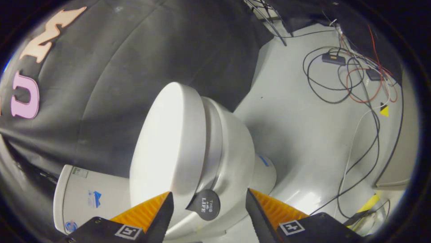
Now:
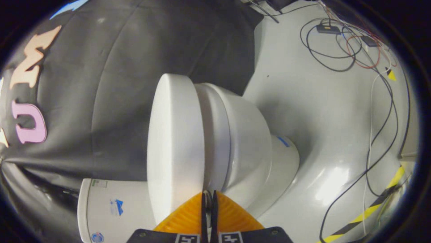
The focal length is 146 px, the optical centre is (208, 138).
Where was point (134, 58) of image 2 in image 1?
[142, 56]
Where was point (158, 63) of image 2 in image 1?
[162, 66]
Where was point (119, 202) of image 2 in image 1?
[97, 195]
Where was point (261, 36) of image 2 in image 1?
[265, 56]
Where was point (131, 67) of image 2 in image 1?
[136, 64]
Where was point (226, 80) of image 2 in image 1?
[221, 95]
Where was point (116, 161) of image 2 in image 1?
[98, 153]
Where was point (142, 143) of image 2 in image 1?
[127, 140]
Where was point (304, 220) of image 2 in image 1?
hidden
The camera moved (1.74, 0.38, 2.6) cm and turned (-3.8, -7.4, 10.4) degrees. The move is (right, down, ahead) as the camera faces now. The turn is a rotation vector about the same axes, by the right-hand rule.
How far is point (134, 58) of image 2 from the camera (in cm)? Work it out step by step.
Match in image 1: (142, 56)
Lens distortion: too large to triangulate
Depth ≈ 44.9 cm
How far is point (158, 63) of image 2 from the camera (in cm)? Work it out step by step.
Match in image 1: (162, 66)
Lens distortion: too large to triangulate
Depth ≈ 50.3 cm
